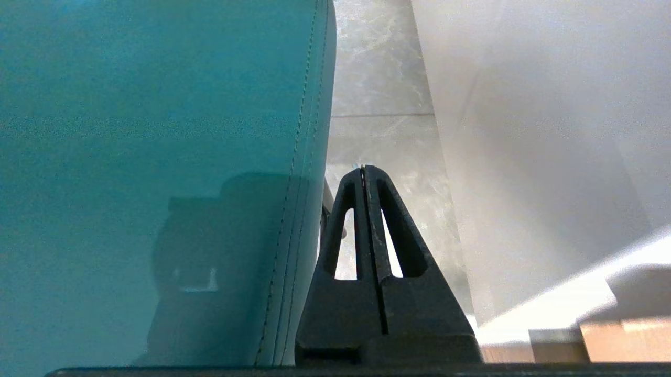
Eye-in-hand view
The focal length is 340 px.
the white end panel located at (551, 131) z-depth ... 40 centimeters
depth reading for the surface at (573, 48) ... 35 centimeters
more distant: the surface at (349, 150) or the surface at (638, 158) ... the surface at (349, 150)
